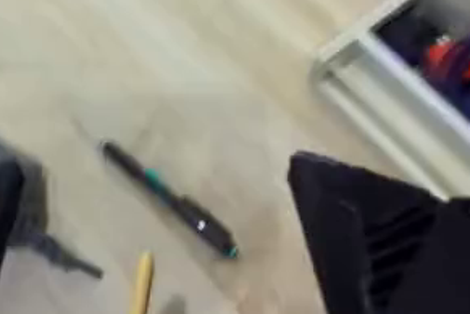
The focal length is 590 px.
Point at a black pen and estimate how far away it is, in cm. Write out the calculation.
Location: (194, 216)
Opposite edges: (106, 142), (238, 254)
Size in pixels = √((238 − 106)² + (254 − 142)²) = 173 px
Actual size ≈ 13.2 cm
Depth = focal length × actual size / size in pixels = 590 × 13.2 / 173 = 45.0 cm
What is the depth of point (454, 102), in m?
0.429
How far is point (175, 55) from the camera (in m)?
0.502
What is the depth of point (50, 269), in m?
0.441
